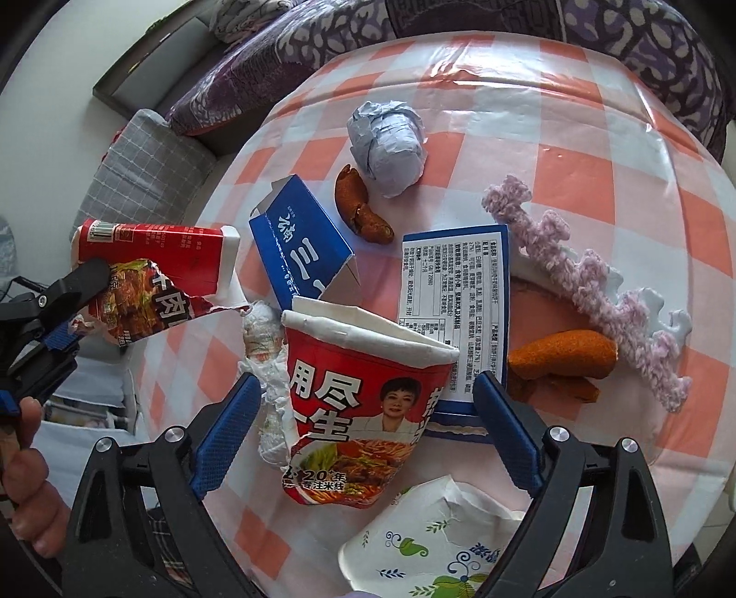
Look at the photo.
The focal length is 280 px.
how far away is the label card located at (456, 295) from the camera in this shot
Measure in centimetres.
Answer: 12.4 centimetres or so.
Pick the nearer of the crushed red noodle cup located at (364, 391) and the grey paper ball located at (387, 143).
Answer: Closer: the crushed red noodle cup
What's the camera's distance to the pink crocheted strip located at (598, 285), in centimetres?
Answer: Maybe 9.3 centimetres.
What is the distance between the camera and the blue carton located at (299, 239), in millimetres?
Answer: The depth is 169 millimetres.
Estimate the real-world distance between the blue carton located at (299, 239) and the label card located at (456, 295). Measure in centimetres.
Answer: Looks like 10.0 centimetres.
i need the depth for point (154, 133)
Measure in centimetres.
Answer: Depth: 79.1 centimetres.
